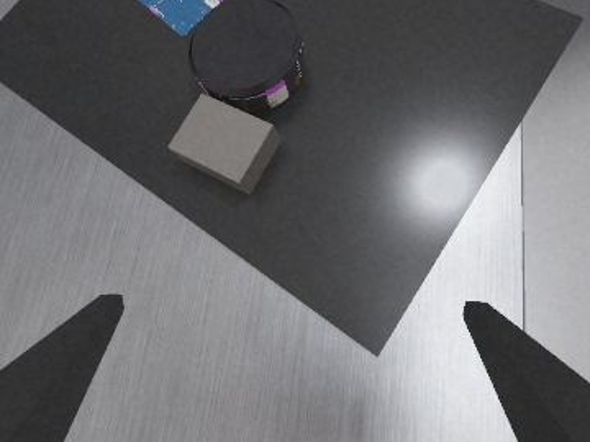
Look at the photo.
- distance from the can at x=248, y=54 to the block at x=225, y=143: 6.7 cm.
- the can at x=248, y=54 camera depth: 27.9 cm.
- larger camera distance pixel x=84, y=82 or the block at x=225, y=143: Pixel x=84, y=82.
